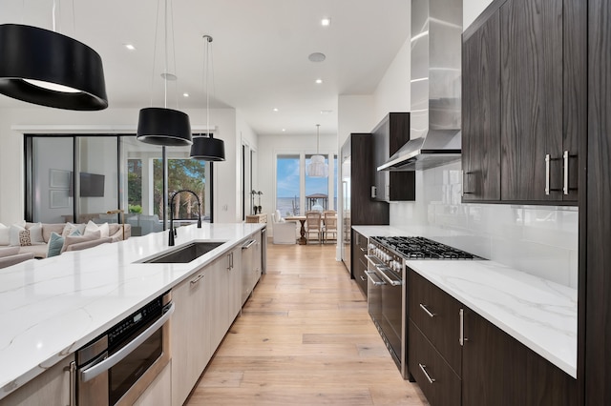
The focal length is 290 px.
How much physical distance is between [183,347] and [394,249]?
1.62 meters

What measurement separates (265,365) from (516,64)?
2.43 m

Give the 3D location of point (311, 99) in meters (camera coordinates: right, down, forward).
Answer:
(0.13, -2.14, 5.95)

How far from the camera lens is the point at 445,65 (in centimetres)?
231

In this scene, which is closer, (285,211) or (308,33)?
(308,33)

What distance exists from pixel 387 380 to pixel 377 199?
271cm

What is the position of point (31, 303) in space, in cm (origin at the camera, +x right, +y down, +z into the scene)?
(-106, 39, 112)

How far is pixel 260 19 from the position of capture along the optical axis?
3.25m

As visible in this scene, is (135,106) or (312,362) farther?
(135,106)

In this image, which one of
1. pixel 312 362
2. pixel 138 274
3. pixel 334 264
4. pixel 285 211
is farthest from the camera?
pixel 285 211

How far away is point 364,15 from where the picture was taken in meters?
3.19

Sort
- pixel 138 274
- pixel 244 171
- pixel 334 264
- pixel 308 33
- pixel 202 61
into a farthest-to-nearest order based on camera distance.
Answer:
1. pixel 244 171
2. pixel 334 264
3. pixel 202 61
4. pixel 308 33
5. pixel 138 274

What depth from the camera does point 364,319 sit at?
3082mm

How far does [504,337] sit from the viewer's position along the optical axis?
3.31 ft

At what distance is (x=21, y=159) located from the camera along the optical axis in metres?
6.32

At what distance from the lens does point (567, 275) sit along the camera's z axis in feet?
4.55

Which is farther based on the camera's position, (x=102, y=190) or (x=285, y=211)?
(x=285, y=211)

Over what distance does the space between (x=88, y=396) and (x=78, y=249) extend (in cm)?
312

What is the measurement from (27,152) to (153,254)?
6.84 m

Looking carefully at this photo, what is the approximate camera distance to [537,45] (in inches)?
42.4

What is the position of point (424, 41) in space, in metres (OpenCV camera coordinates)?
(1.00, -1.37, 2.43)

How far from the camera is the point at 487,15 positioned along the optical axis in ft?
4.63

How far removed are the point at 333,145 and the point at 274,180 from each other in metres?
2.20
